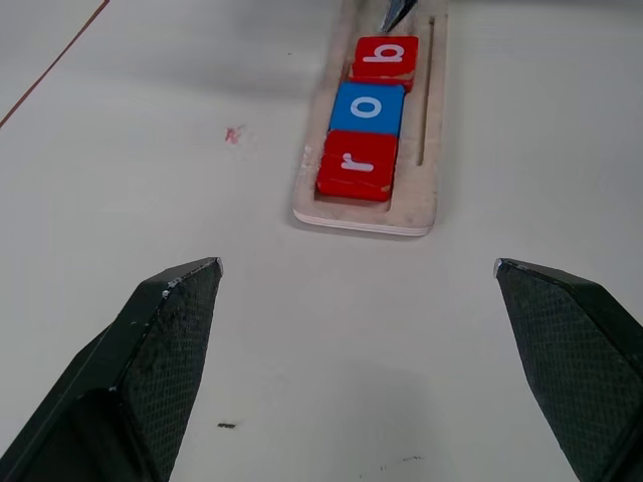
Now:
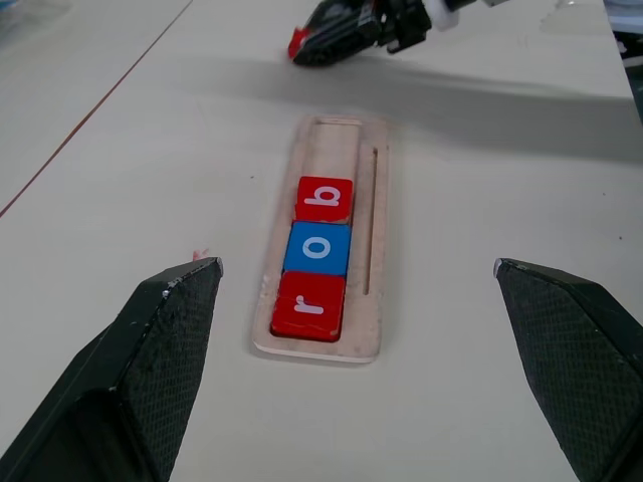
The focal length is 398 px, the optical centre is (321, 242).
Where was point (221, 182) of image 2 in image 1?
[258, 51]
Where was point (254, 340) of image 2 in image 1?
[294, 209]
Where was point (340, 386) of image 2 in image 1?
[389, 256]
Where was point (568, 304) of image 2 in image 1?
on the gripper
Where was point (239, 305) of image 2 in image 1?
[278, 173]
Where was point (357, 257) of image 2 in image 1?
[410, 127]
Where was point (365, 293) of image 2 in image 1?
[418, 164]
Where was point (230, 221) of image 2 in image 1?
[268, 90]
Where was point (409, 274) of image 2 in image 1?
[469, 147]
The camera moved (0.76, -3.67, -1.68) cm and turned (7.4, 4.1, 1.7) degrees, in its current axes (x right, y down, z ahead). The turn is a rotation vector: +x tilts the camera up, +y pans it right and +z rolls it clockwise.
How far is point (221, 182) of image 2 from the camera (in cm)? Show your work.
Same point in image 1: (258, 51)
Lens distortion: small
Without the rotation = (258, 51) rotated by (-7.4, -4.1, -1.7) degrees = (228, 111)
Parallax in y = 111 − 182 = -71 px
Pixels from centre = 111 − 242 = -131 px
Depth = (focal length × move down − pixels from centre × move ahead) ÷ parallax = (398 × (-3.67) − (-131) × (-1.68)) ÷ (-71) = (-1460.66 − 220.08) ÷ (-71) = -1680.74 ÷ (-71) = 23.7 cm
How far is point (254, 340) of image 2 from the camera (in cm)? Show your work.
Same point in image 1: (294, 209)
Lens distortion: small
Without the rotation = (294, 209) rotated by (-7.4, -4.1, -1.7) degrees = (265, 262)
Parallax in y = 262 − 340 = -78 px
Pixels from centre = 262 − 242 = 20 px
Depth = (focal length × move down − pixels from centre × move ahead) ÷ parallax = (398 × (-3.67) − 20 × (-1.68)) ÷ (-78) = (-1460.66 − (-33.6)) ÷ (-78) = -1427.06 ÷ (-78) = 18.3 cm
